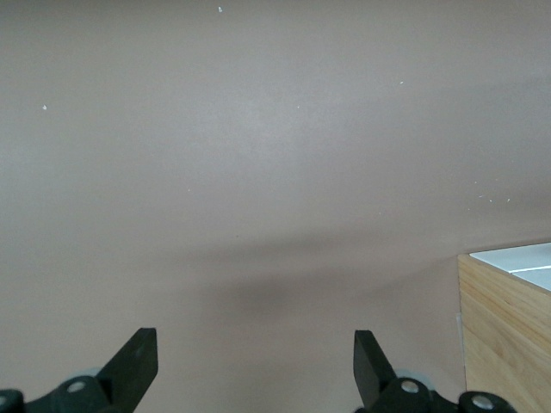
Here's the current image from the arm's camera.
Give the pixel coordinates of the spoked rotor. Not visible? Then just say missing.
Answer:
missing
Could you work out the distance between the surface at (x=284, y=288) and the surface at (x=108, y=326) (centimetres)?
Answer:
31.5cm
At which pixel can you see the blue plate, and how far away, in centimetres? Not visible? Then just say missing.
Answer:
missing
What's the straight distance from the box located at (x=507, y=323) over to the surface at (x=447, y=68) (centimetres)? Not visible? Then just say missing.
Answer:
39.1cm
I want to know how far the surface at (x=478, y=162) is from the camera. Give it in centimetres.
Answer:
54.7cm
